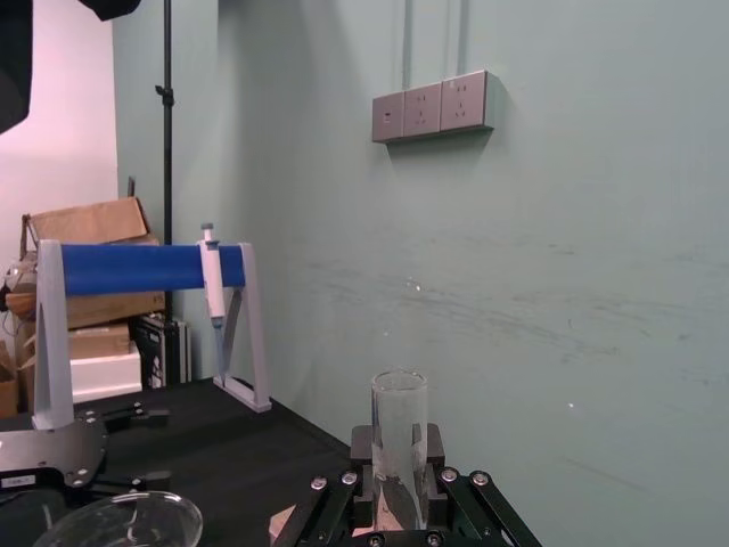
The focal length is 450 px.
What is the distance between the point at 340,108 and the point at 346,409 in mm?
720

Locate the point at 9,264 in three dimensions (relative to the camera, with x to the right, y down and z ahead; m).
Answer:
(-1.819, -0.079, 2.249)

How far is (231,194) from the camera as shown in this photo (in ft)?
4.836

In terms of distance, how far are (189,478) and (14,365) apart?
2.021 meters

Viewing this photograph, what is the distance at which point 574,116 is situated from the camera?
65.9 centimetres

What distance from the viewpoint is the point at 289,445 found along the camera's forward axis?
2.100 feet

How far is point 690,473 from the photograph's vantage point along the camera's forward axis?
57.6 cm

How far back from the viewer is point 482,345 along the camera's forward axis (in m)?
0.799

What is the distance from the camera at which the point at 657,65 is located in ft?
1.901

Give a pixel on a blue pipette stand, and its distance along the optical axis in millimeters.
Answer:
(149, 270), 651 millimeters

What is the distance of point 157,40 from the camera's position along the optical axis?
1.933m

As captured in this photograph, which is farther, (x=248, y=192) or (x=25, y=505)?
(x=248, y=192)

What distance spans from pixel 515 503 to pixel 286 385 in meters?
0.729

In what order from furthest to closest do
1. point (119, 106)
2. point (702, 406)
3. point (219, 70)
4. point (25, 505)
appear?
point (119, 106)
point (219, 70)
point (702, 406)
point (25, 505)

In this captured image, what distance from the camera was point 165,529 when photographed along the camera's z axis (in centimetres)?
31.4

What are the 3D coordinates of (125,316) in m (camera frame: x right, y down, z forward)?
(-0.975, 0.143, 1.787)

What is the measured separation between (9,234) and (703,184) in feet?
9.170

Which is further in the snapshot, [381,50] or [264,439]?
[381,50]
